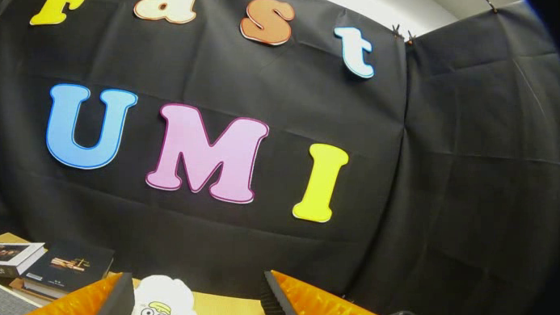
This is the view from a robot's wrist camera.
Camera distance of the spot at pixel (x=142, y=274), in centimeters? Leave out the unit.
72.5

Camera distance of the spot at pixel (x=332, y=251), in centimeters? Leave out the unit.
98.2

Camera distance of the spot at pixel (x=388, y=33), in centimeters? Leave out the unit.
120.9

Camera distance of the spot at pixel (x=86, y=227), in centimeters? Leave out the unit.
67.3

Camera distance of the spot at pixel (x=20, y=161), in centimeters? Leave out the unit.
58.6

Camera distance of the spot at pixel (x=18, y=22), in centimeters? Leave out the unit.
56.9

